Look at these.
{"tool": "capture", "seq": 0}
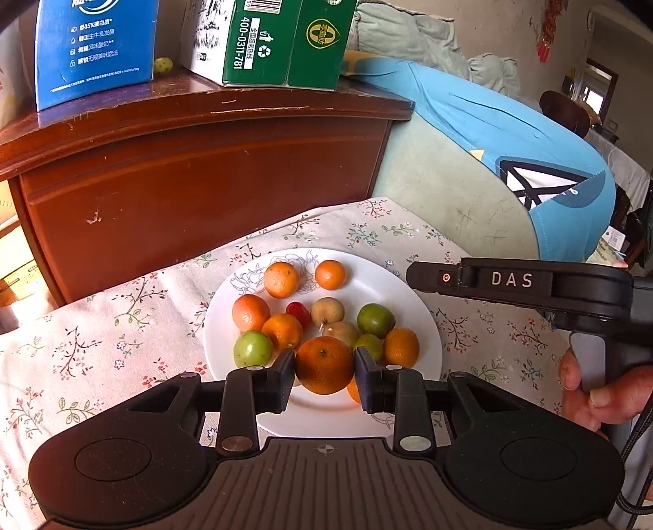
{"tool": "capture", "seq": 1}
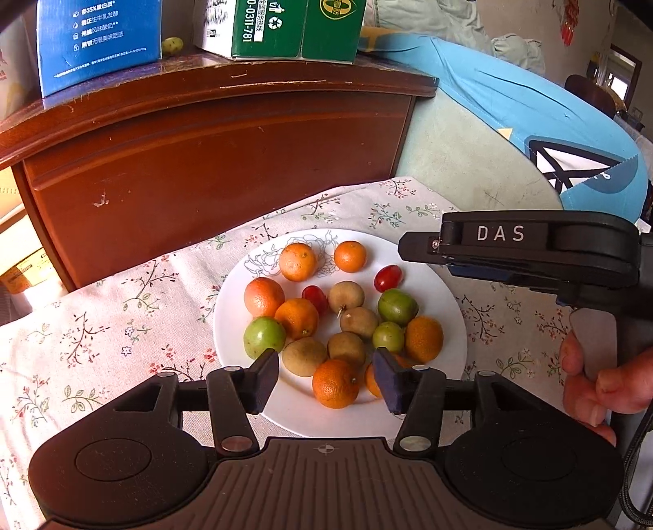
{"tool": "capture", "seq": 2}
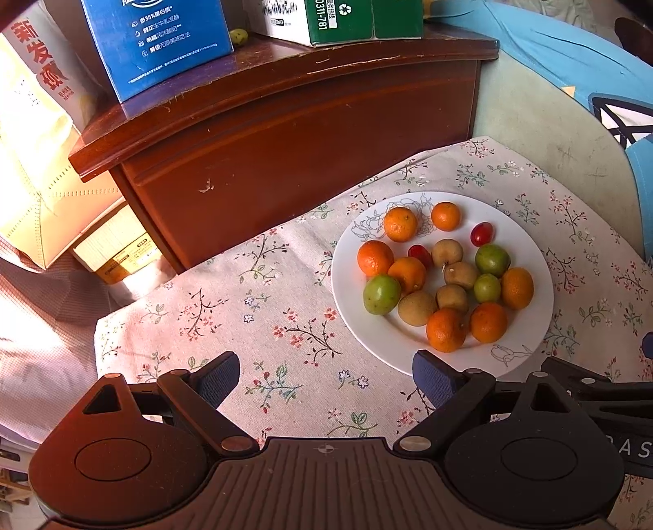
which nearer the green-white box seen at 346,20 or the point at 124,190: the green-white box seen at 346,20
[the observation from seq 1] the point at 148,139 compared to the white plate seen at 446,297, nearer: the point at 148,139
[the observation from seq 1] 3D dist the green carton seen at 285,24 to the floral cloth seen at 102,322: 0.29 m
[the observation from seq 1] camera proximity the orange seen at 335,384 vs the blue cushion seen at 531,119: the orange
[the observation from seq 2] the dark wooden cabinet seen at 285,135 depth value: 0.26 m
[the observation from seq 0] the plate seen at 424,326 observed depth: 0.27 m
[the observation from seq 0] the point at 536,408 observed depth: 0.06 m
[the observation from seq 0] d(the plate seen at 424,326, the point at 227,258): 0.21 m
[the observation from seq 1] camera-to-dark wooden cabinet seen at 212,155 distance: 0.24 m
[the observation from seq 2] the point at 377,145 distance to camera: 0.32 m
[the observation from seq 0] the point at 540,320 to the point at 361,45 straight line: 0.58 m
